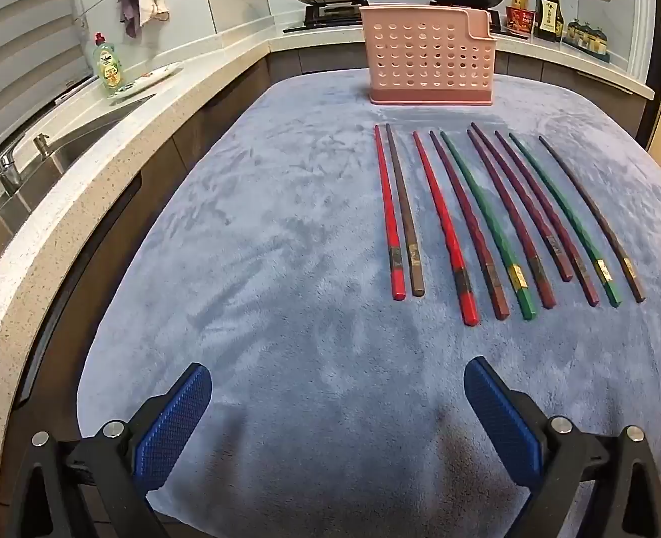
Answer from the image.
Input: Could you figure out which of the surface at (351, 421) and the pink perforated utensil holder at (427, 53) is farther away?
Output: the pink perforated utensil holder at (427, 53)
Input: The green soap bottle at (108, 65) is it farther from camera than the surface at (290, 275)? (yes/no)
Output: yes
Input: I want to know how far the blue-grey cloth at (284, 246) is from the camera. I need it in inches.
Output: 9.1 inches
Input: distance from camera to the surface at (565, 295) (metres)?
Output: 0.166 metres
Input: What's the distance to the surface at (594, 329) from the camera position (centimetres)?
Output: 14.5 centimetres
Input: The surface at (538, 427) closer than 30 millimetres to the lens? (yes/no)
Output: no
